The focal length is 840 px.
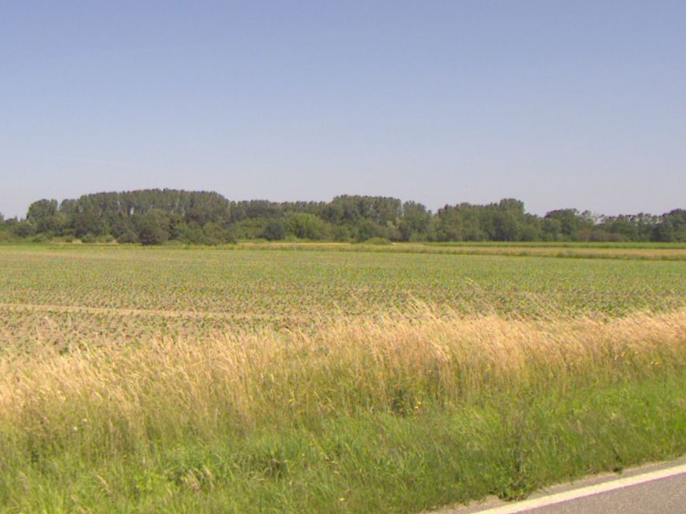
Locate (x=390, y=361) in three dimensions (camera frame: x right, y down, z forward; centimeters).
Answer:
(39, 92, 791)

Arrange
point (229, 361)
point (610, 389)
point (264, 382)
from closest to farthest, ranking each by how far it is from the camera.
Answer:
point (229, 361) → point (264, 382) → point (610, 389)

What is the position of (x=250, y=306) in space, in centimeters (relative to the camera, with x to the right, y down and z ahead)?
(-332, 170, 2955)

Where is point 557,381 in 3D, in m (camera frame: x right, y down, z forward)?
(2.05, 1.17, 8.89)

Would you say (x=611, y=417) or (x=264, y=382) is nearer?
(x=611, y=417)

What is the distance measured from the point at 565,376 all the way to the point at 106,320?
1704 centimetres

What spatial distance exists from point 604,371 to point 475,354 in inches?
70.7

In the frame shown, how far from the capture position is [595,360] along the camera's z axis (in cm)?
965

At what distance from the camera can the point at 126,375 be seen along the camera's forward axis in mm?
7440

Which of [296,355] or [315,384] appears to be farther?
[296,355]

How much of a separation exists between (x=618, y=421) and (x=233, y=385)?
288 centimetres

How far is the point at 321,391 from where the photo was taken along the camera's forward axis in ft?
23.3

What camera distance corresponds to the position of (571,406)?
25.1ft

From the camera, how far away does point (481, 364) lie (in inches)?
333

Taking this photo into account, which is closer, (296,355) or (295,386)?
(295,386)

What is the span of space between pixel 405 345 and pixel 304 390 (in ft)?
4.81

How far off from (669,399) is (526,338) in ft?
6.01

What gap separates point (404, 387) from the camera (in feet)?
24.6

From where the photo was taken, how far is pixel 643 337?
10.5m

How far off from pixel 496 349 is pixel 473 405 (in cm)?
158

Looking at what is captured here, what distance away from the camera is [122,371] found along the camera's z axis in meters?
7.19

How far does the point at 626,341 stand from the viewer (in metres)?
10.1

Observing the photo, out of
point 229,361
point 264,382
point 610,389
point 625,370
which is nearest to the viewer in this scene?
point 229,361
